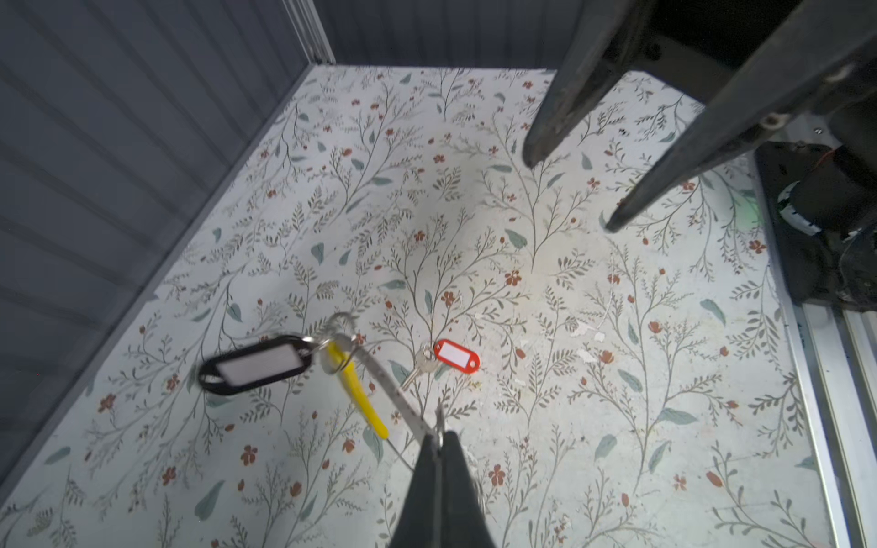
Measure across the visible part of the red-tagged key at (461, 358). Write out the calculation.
Real size ~ 5.0 cm
Edge pixels: (434, 345), (479, 367)
Apparent size = sqrt((479 - 434)**2 + (367 - 345)**2) = 50 px
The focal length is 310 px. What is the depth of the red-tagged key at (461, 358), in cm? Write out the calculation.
Distance = focal length * real size / apparent size = 310 * 5.0 / 50 = 31.0 cm
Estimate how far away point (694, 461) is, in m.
0.249
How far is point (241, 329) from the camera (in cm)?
36.4
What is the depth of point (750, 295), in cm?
30.2
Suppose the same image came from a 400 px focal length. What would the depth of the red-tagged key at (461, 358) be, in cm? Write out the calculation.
Distance = focal length * real size / apparent size = 400 * 5.0 / 50 = 40.0 cm
